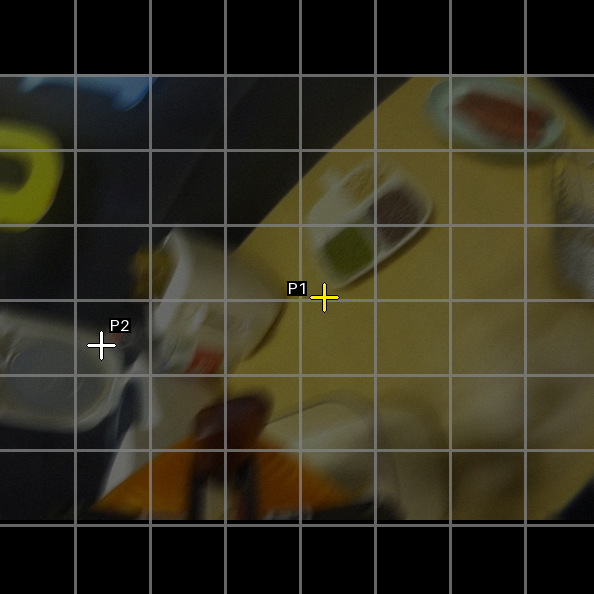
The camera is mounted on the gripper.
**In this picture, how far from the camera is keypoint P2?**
38.3cm.

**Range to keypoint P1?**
37.9cm.

